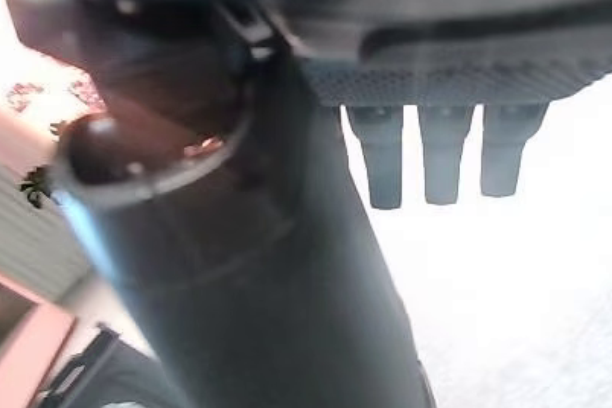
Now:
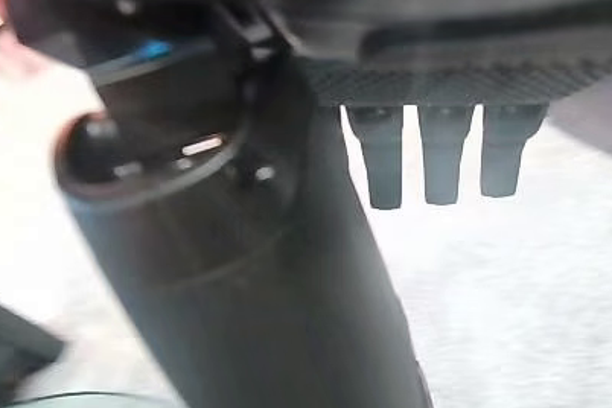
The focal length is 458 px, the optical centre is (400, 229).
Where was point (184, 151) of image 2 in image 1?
moved
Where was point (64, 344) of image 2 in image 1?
out of view
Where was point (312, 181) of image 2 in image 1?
on the gripper
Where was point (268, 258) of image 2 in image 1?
on the gripper
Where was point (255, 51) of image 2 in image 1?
on the gripper
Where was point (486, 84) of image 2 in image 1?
on the gripper
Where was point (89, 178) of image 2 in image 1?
on the gripper
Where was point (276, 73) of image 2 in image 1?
on the gripper
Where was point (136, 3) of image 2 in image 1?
on the gripper
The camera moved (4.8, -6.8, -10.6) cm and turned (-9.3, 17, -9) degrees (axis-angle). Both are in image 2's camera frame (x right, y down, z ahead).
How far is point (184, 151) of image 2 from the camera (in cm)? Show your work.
In image 1: it moved, so can't triangulate
Depth by eye ≈ 5.5 cm
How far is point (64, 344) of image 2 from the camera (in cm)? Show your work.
In image 1: out of view, so can't triangulate
Depth by eye ≈ 95.0 cm
